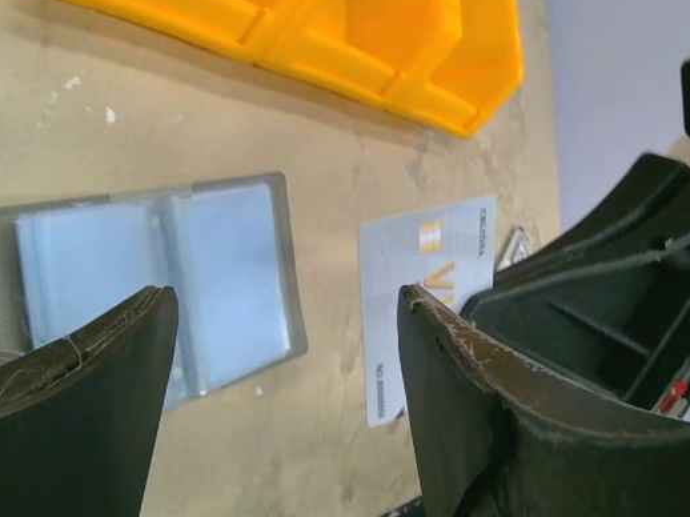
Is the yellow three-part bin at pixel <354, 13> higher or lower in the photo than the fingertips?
Higher.

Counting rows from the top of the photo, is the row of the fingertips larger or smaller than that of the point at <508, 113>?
Larger.

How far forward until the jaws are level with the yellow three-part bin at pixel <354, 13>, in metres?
0.281 m.

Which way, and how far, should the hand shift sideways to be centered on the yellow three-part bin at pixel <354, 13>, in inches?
Right: 1.4 in.

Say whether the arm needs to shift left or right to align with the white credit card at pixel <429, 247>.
Right.

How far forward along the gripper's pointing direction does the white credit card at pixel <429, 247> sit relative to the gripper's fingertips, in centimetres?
3.7 cm.

